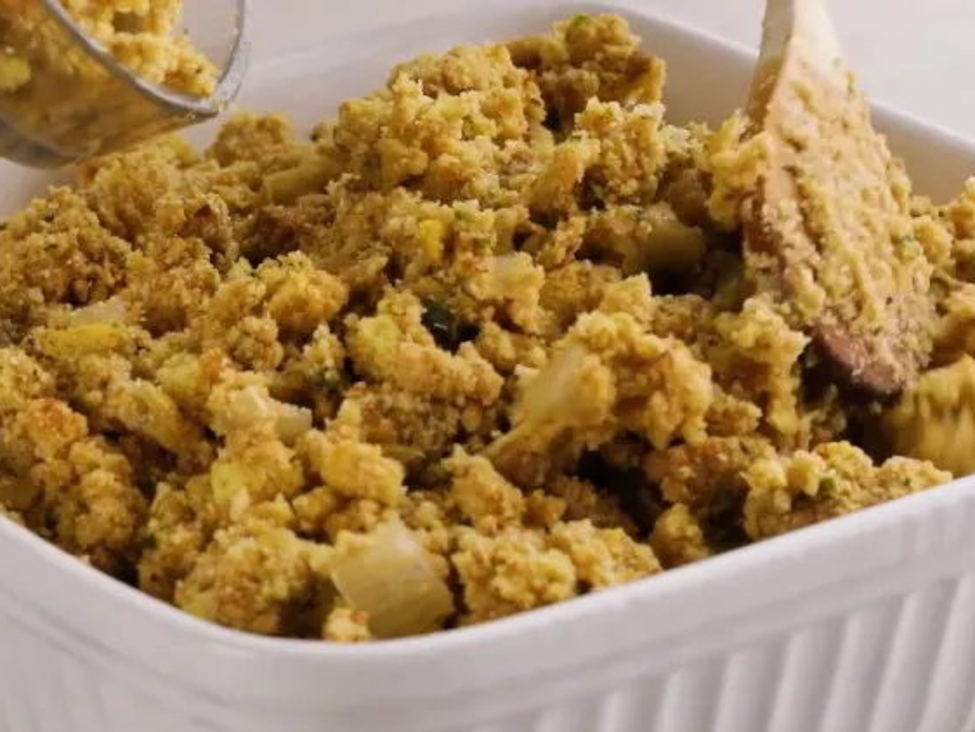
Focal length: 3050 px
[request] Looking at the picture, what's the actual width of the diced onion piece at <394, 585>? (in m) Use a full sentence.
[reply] The diced onion piece at <394, 585> is approximately 0.020m in width.
